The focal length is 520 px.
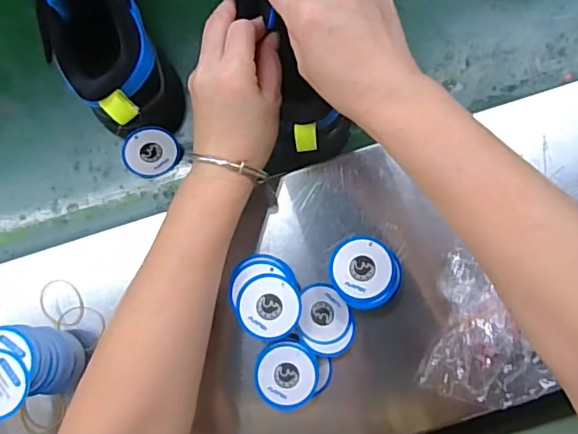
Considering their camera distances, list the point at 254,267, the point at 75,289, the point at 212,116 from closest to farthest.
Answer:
the point at 212,116 → the point at 254,267 → the point at 75,289

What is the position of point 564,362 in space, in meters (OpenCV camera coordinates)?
(0.152, 0.080, 0.289)

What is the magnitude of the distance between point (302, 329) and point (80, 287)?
0.193 metres

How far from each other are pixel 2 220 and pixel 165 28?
0.235 m

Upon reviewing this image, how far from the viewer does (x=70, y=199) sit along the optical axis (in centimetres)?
48.6

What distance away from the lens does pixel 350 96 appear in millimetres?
332

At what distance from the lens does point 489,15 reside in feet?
1.587

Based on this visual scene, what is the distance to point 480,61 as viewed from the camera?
479 mm

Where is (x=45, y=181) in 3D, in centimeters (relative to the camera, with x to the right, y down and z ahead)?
(-22.7, -3.3, 48.8)

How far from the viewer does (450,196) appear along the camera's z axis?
0.314 meters

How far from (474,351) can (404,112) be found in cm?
21.5

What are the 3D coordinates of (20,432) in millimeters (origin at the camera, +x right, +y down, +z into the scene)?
(-217, 175, 423)

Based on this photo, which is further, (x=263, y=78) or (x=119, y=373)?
(x=263, y=78)

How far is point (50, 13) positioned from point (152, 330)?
0.256 metres

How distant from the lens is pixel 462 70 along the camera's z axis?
1.575 feet

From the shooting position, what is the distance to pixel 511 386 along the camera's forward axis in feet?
1.353

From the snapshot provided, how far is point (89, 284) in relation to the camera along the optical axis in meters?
0.445

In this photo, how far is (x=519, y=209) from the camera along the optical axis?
0.294 m

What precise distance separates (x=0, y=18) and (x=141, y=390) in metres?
0.392

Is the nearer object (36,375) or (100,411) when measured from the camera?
(100,411)

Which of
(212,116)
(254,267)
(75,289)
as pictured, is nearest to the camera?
(212,116)

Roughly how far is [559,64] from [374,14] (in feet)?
0.803

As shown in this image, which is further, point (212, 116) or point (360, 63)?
point (212, 116)
